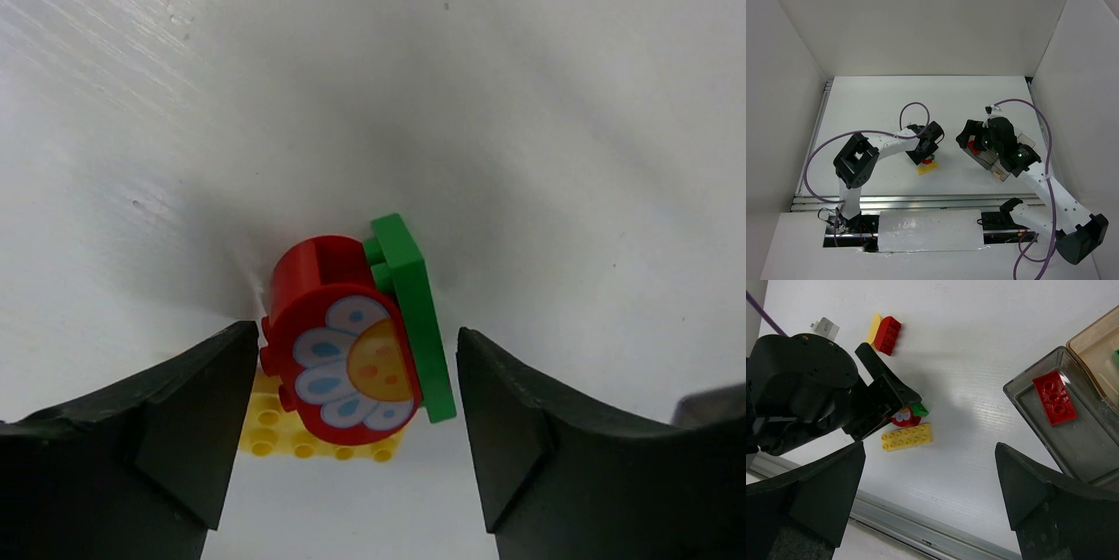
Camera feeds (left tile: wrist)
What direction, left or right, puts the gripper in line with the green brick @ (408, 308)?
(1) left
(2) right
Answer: 2
